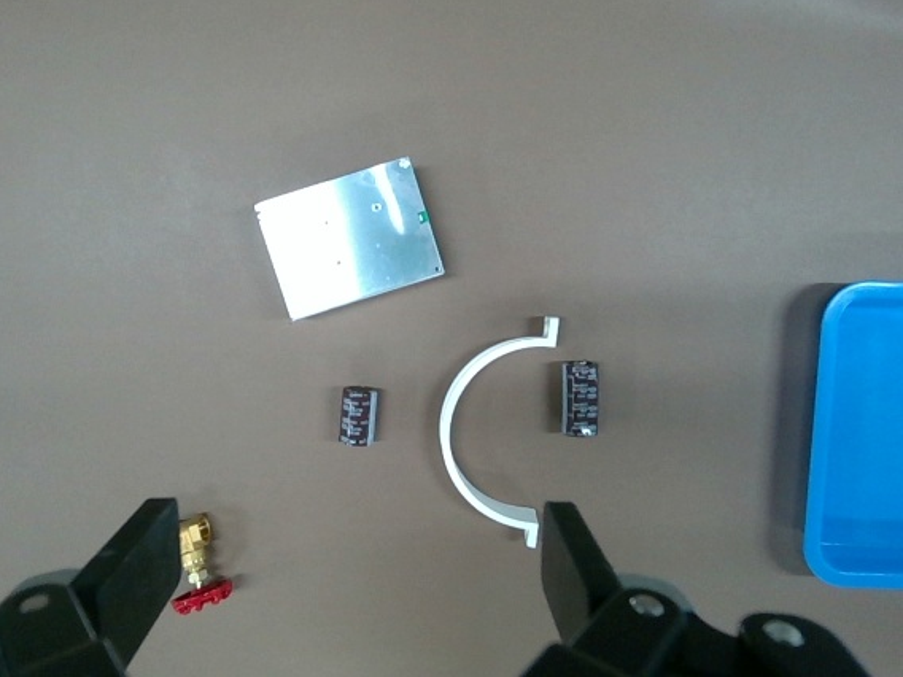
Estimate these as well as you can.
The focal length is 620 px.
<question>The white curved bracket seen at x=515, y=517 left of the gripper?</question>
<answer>No</answer>
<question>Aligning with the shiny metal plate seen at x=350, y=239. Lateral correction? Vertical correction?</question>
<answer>Left by 0.030 metres / up by 0.083 metres</answer>
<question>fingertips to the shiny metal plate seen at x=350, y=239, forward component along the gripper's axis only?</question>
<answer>0.340 metres</answer>
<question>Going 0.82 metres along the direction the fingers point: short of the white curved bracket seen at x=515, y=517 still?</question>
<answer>No</answer>
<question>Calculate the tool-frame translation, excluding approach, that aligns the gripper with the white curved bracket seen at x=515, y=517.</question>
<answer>Right by 0.110 metres / down by 0.155 metres</answer>
